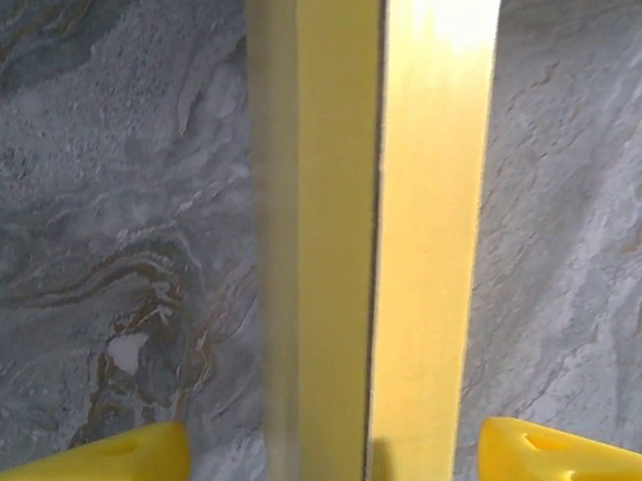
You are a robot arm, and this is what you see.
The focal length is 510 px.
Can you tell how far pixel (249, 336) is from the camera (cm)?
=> 24.6 centimeters
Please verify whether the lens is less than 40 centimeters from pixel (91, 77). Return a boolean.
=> true
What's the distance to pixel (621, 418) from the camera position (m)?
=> 0.242 meters
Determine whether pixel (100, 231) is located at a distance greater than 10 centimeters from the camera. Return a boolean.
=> true
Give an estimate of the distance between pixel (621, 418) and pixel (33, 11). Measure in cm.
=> 34.3 centimeters
